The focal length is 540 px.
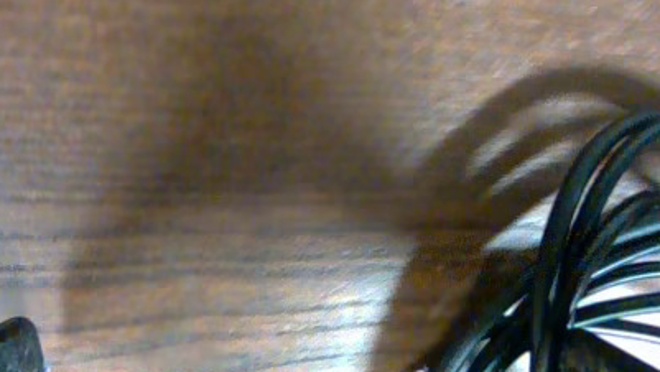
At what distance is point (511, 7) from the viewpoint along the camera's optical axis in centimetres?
10.5

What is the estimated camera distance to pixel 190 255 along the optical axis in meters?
0.104

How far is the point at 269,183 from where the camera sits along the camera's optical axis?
104 millimetres

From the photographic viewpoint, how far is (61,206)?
0.319ft

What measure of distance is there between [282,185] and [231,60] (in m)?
0.026

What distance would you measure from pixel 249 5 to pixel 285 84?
0.052 feet

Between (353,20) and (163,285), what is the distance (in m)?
0.063

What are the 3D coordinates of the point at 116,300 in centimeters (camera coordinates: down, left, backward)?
(2.2, 4.2, -10.3)

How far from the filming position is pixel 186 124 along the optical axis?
0.098 meters

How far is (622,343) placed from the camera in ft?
0.409

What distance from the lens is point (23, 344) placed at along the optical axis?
8.8cm

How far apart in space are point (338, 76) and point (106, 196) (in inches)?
1.93

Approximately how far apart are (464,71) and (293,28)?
0.114ft

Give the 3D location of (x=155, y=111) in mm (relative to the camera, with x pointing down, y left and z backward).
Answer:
(-14, 32, -97)

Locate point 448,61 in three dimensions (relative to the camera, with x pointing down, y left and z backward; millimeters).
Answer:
(-24, -23, -105)

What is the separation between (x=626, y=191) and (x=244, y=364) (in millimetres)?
89

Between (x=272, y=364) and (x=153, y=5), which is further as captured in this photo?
(x=272, y=364)

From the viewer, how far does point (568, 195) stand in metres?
0.103

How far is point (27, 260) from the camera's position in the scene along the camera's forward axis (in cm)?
9.8
